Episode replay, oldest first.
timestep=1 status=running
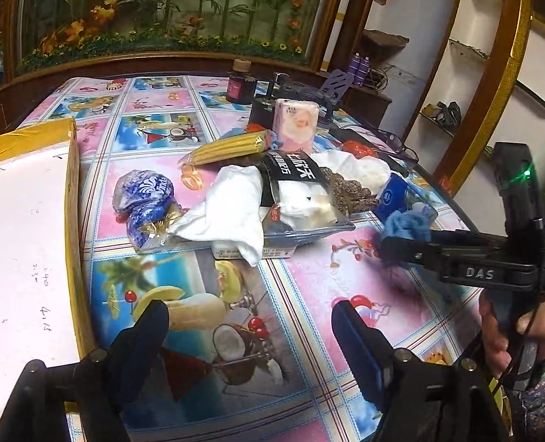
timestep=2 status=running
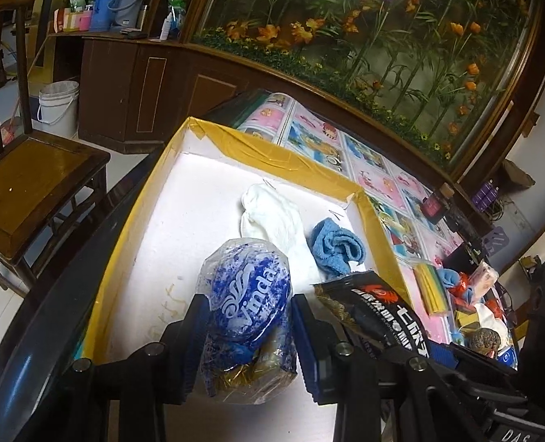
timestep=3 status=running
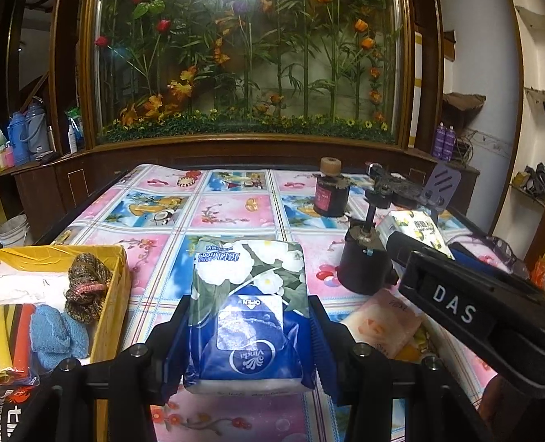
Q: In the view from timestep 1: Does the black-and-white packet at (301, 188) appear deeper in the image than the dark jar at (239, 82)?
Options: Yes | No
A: No
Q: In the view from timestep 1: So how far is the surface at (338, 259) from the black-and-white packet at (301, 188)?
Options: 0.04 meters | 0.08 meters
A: 0.08 meters
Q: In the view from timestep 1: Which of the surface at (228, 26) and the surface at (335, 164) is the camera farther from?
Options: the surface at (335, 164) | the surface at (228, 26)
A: the surface at (228, 26)
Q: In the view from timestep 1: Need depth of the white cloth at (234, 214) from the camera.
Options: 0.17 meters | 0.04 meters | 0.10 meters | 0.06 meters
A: 0.17 meters
